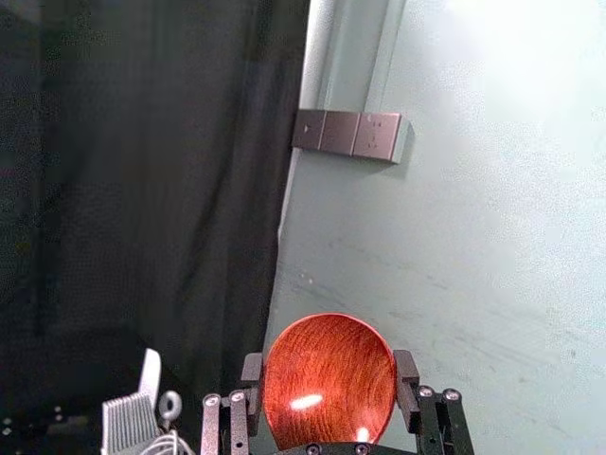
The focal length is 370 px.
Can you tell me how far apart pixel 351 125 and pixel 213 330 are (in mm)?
599

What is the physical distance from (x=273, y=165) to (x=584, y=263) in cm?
61.6

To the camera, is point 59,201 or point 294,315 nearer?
point 59,201

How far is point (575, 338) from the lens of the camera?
1.758 ft

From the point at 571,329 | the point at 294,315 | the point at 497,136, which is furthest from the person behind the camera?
the point at 294,315

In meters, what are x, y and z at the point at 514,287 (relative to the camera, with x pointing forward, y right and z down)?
(0.588, 0.337, 0.094)

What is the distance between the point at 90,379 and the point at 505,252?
73.1 centimetres

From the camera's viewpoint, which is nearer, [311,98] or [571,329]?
[571,329]

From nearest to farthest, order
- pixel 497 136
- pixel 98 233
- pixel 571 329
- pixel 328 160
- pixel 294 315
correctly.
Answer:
pixel 571 329
pixel 497 136
pixel 98 233
pixel 328 160
pixel 294 315

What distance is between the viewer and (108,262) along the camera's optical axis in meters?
0.762

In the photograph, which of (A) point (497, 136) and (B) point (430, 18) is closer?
(A) point (497, 136)

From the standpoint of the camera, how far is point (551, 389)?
0.553 meters

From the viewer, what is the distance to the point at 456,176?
25.52 inches

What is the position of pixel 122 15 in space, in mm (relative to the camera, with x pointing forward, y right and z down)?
(651, -317, -375)

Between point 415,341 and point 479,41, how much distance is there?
1.770 feet

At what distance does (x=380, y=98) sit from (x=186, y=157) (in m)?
0.419

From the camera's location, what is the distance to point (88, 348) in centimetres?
72.4

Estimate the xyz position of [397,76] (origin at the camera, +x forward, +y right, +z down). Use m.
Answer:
(0.724, 0.185, -0.297)

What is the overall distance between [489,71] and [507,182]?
18.8 cm

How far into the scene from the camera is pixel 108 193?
0.724m

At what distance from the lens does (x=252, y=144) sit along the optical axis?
33.41 inches

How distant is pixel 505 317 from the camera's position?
59.7 centimetres

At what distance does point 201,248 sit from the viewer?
86.3cm
